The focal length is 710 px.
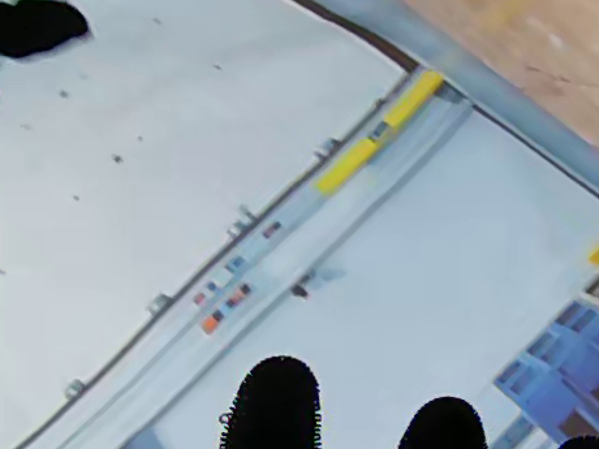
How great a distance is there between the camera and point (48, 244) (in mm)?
707

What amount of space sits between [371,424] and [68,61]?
560mm

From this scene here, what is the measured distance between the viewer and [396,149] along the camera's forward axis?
23.03 inches

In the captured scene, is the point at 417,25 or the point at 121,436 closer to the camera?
the point at 121,436

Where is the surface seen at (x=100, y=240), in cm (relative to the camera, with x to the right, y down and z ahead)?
(-17.6, 1.5, 68.0)

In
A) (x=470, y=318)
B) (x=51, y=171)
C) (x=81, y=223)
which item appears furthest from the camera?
(x=51, y=171)

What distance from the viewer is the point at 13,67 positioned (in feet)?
2.893

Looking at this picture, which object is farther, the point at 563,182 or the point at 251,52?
the point at 251,52

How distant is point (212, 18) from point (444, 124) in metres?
0.310

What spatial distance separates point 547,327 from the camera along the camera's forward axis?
0.459m

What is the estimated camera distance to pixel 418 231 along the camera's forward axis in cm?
53.9

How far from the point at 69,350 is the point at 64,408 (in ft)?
0.165

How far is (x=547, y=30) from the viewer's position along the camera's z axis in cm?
40.9

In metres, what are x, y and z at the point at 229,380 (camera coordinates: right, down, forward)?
(-0.050, 0.119, 0.548)

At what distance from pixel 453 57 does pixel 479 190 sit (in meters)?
0.127

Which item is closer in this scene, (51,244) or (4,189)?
(51,244)

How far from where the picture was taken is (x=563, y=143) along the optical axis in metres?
0.516

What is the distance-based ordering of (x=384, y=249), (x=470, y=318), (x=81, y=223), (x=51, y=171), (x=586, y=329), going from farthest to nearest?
(x=51, y=171) → (x=81, y=223) → (x=384, y=249) → (x=470, y=318) → (x=586, y=329)

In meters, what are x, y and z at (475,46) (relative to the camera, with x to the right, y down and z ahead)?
(0.140, -0.140, 0.554)

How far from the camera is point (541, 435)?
0.426m

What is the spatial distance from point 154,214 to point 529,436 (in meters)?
0.388

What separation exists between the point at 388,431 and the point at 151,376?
206mm

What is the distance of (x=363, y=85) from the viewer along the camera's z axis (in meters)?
0.633
